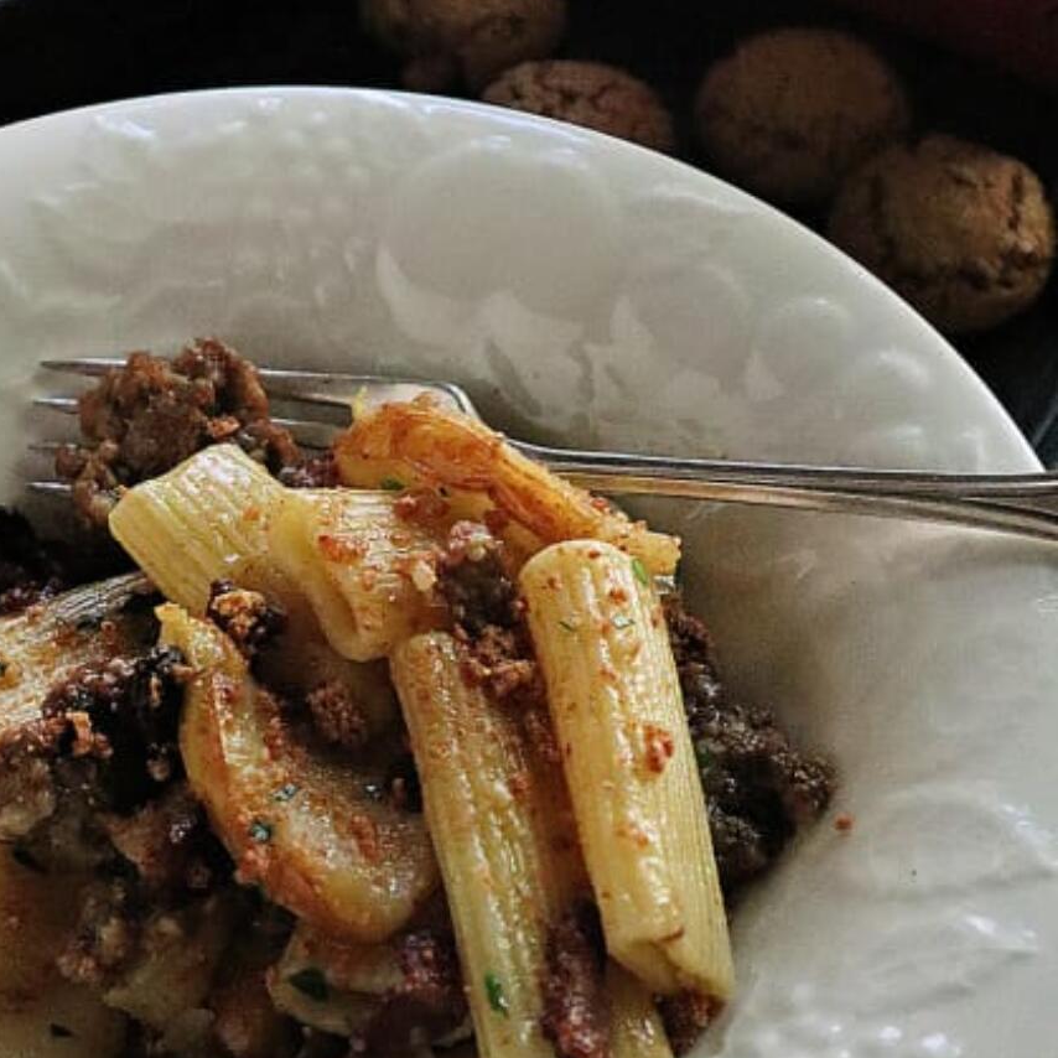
Give me the direct distance from the round brown cookie at pixel [799, 110] to the crumbled meat piece at pixel [742, 762]. I need it in mm. Leave out the unit. Answer: 147
Give me the direct distance from the surface at [747, 569] to the pasta tube at pixel [519, 887]. I need it in mm. Leave out the unit. Answer: 66
Give me the direct distance from the surface at [961, 1041] to the surface at [131, 826]. I need it in mm. Leave out the unit. Answer: 102
